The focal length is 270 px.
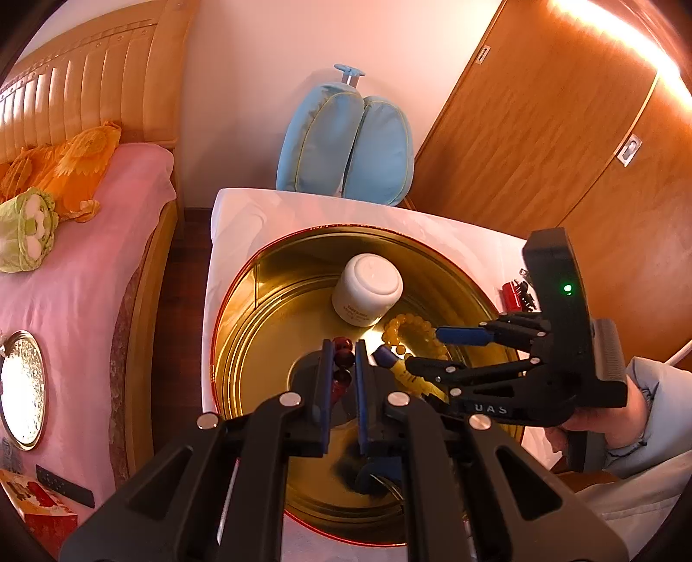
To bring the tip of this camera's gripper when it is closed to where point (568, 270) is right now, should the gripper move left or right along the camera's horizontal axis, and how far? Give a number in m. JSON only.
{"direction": "right", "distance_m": 0.108}

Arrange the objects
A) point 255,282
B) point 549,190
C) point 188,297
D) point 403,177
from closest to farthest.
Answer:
point 255,282
point 549,190
point 403,177
point 188,297

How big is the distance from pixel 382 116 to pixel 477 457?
815 mm

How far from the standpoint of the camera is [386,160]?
75.0 cm

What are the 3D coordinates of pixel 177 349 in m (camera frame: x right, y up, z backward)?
(-0.609, -0.243, -0.815)

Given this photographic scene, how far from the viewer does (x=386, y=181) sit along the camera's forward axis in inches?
31.16

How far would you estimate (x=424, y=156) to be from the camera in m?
1.110

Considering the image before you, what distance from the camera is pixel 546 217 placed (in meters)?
0.591

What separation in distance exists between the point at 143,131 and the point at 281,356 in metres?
0.972

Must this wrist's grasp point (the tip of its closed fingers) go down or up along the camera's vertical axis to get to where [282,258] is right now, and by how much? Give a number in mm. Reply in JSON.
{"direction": "up", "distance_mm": 56}

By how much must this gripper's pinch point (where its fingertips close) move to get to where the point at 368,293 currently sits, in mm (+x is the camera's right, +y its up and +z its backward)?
(22, 26, -99)

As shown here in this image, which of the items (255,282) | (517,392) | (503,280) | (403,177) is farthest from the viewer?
(403,177)

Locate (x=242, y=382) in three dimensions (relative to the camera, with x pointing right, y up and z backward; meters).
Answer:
(-0.084, -0.083, -0.201)

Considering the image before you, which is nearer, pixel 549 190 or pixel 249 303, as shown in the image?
pixel 249 303

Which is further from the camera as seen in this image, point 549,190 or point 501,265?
point 549,190

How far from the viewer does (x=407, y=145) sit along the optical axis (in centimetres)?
73.1

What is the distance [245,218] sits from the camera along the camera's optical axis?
0.315 metres

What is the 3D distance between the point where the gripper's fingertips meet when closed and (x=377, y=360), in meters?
0.123

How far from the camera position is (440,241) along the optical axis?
429mm

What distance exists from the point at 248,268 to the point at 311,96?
2.017ft

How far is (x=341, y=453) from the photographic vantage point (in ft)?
0.627

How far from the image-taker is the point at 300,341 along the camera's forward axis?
24.3 centimetres

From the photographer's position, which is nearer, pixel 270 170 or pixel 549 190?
pixel 549 190

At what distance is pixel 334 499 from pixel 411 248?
9.69 inches

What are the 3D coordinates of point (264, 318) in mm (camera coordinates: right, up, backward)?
(-74, -33, -241)

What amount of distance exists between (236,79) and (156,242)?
65.5cm

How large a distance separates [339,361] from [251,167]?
3.759 feet
